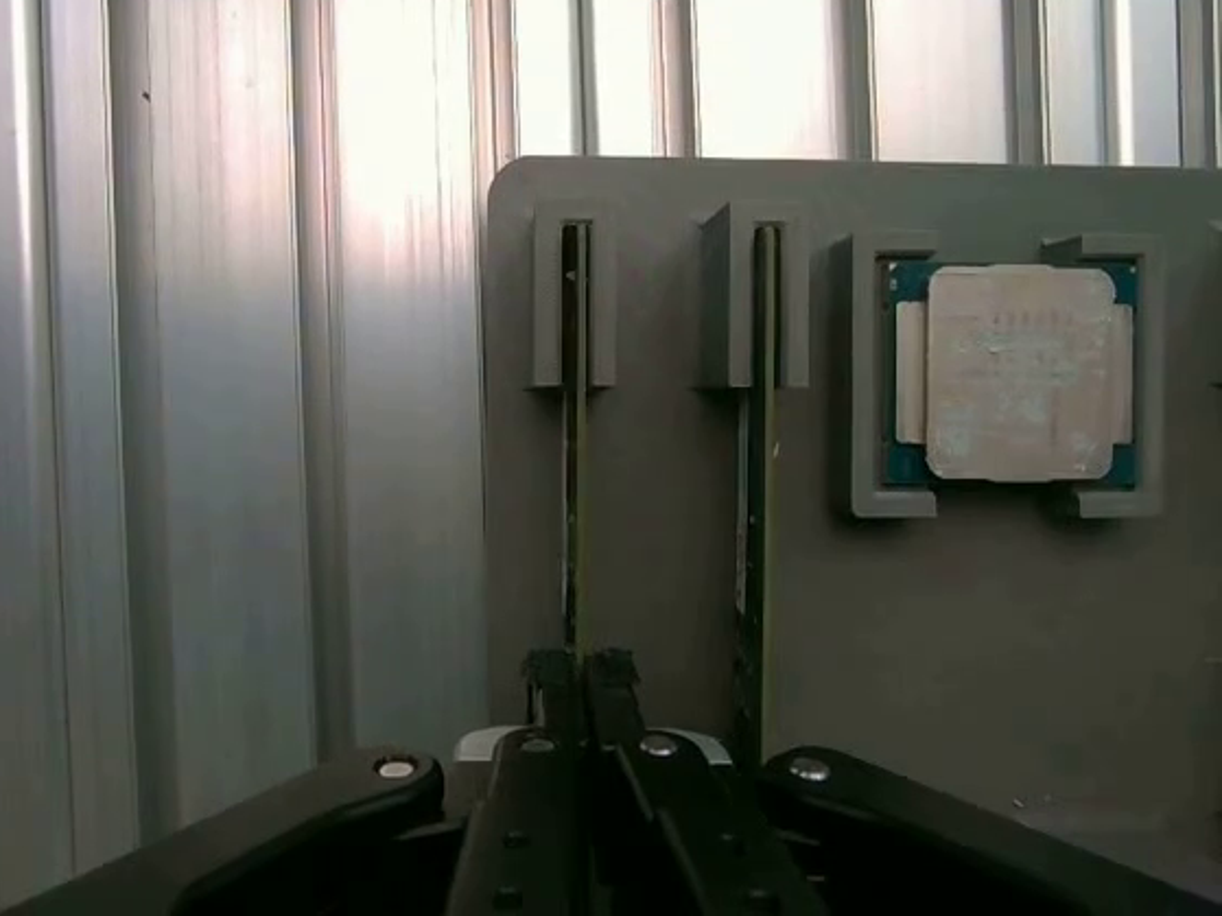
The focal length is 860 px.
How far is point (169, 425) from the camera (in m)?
0.186
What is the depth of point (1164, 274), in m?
0.172
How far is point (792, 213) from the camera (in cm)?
15.8
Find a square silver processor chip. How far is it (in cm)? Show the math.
Location: (1026, 368)
Edge pixels: (1028, 265), (1028, 482)
Size in pixels = 482 - 265 = 217 px
Real size ≈ 4.3 cm
Distance from the camera = focal length × real size / size in pixels = 860 × 4.3 / 217 = 17.0 cm
